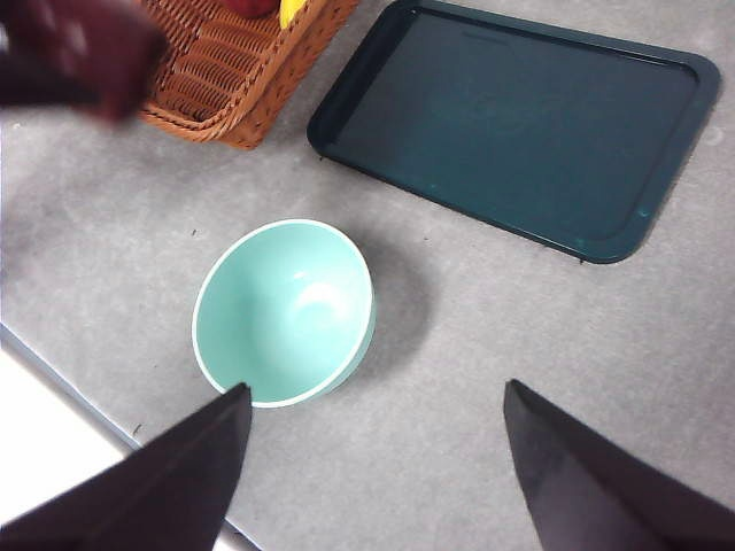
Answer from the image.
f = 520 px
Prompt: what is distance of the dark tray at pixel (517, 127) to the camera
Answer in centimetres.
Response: 37.2 centimetres.

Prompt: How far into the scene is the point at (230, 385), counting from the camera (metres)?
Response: 0.338 metres.

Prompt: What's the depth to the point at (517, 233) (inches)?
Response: 13.6 inches.

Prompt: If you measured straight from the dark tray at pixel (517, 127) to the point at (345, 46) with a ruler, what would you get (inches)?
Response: 7.2 inches.

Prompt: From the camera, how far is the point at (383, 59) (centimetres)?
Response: 43.6 centimetres.

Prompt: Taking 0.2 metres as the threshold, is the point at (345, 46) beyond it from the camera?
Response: Yes.

